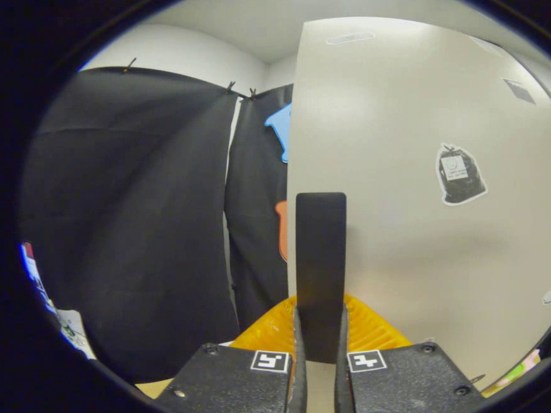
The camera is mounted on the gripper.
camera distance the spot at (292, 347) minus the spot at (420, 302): -39 millimeters
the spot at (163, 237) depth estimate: 791 millimeters
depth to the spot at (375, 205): 140 millimeters
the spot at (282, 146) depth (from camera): 898 millimeters
